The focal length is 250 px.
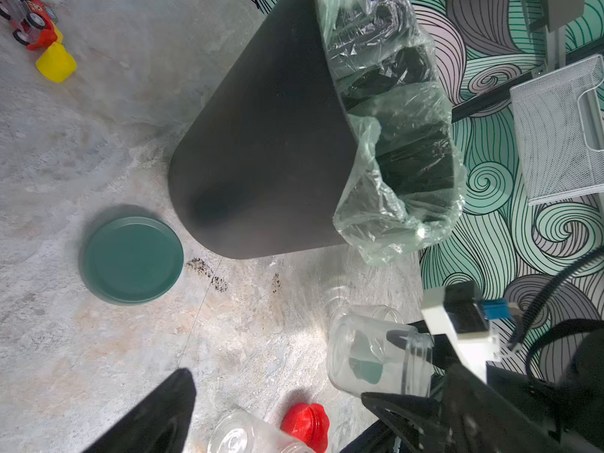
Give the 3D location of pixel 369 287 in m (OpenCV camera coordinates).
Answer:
(0.145, 0.122, 0.528)

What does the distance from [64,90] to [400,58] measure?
324 mm

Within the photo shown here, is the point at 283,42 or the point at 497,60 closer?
the point at 283,42

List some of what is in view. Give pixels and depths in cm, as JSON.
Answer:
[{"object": "toy car", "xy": [26, 19], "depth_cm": 23.4}]

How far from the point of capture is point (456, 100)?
72.7cm

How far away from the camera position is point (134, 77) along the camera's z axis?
30.5 centimetres

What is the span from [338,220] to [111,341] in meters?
0.245

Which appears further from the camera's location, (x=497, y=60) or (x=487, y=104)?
(x=487, y=104)

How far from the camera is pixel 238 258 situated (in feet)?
1.095

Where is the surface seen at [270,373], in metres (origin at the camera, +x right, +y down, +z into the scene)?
(-0.042, 0.188, 0.347)

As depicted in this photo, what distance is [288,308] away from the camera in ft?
1.264

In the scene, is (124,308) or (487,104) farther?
(487,104)

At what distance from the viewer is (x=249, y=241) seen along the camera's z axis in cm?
26.2

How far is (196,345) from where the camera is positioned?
29.5cm

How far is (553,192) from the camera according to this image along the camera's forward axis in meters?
0.526

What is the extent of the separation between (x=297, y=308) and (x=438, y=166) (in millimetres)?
272

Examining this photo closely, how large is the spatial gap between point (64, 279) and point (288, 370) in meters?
0.274

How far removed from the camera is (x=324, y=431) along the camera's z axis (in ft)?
1.186
